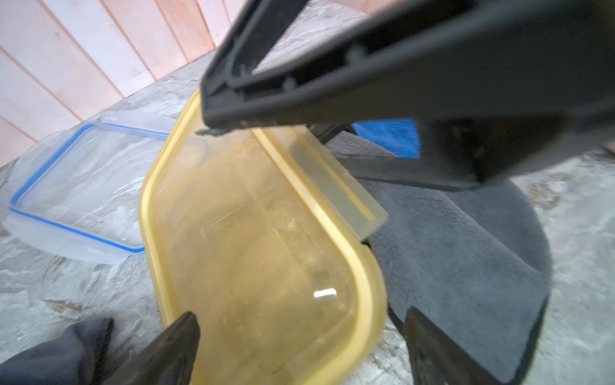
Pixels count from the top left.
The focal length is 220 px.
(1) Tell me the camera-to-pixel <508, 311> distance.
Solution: 16.0 centimetres.
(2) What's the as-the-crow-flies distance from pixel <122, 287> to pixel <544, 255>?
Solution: 37.8 centimetres.
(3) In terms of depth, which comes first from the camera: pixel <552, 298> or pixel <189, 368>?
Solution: Pixel <189, 368>.
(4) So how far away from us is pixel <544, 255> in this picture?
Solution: 17.5 centimetres.
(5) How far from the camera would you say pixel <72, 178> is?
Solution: 29.0 centimetres.
